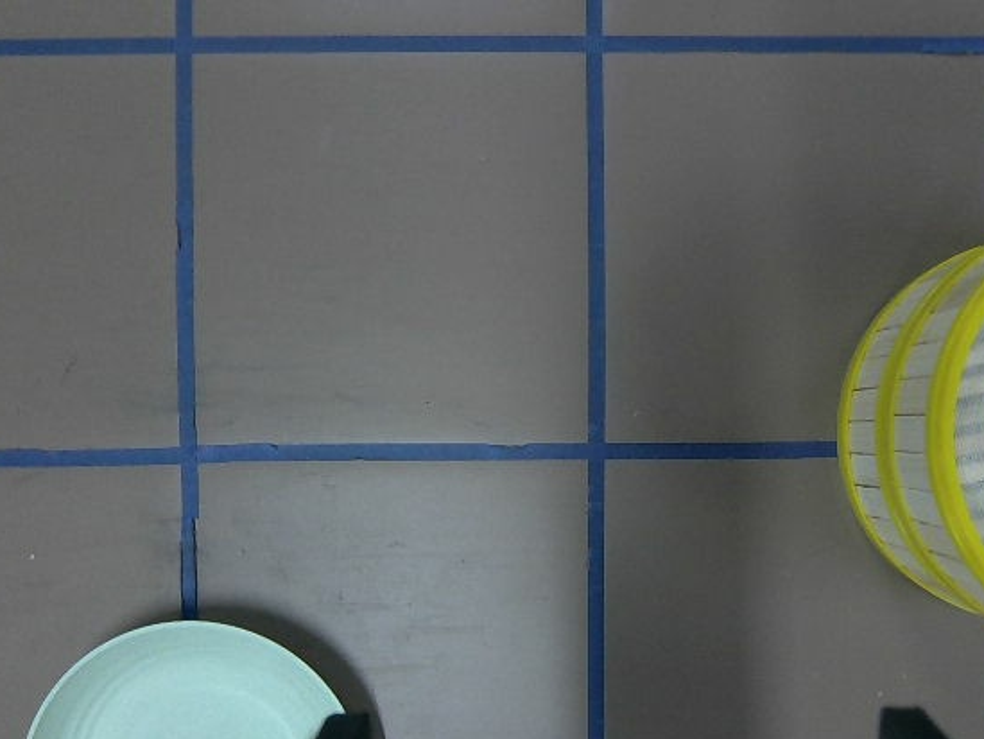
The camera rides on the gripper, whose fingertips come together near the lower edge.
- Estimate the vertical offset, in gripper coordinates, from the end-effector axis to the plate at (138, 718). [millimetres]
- 145 mm down
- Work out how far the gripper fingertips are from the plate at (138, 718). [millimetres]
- 434 mm
